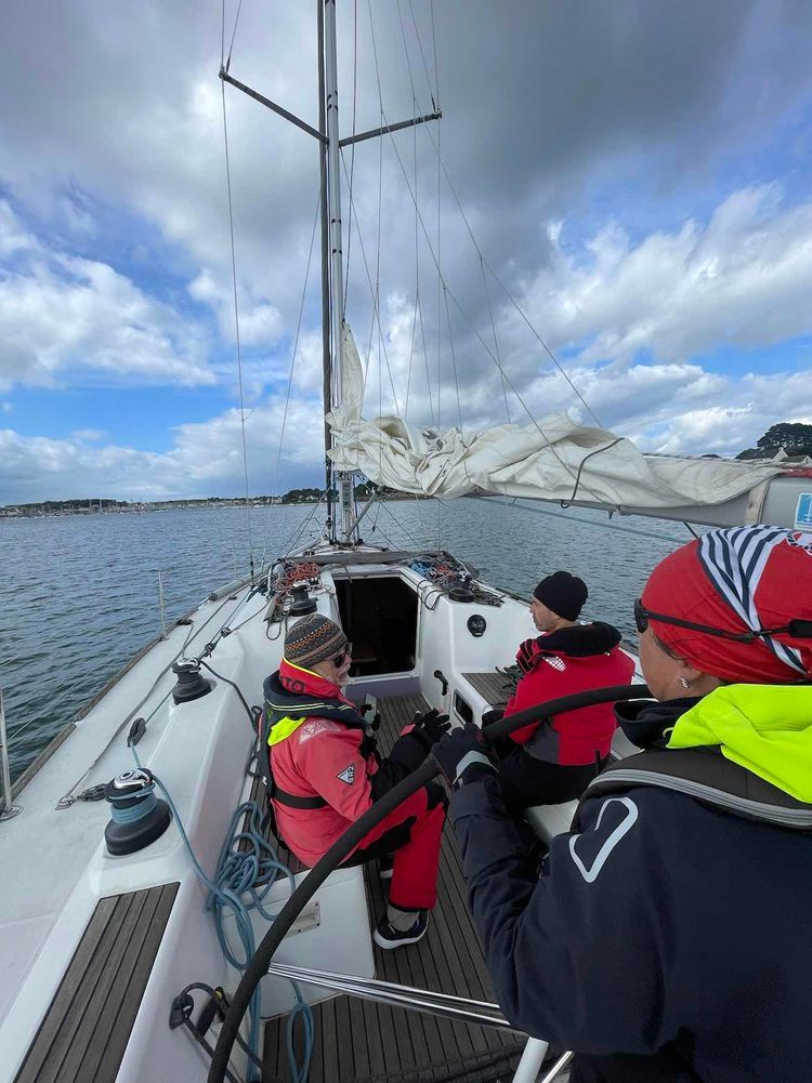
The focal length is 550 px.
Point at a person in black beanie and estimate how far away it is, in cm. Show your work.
Pixel: (554, 676)
Endpoints: (546, 804), (578, 579)
Apparent size = sqrt((578 - 546)**2 + (804 - 579)**2) = 227 px
True size ~ 86.3 cm
Depth = focal length * true size / apparent size = 550 * 86.3 / 227 = 209.1 cm
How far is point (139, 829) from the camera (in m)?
1.69
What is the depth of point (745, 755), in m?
0.90
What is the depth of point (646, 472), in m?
1.99
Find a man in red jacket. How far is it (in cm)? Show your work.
Pixel: (349, 776)
Endpoints: (287, 633), (421, 935)
Apparent size = sqrt((421 - 287)**2 + (935 - 633)**2) = 330 px
True size ~ 117.3 cm
Depth = focal length * true size / apparent size = 550 * 117.3 / 330 = 195.5 cm
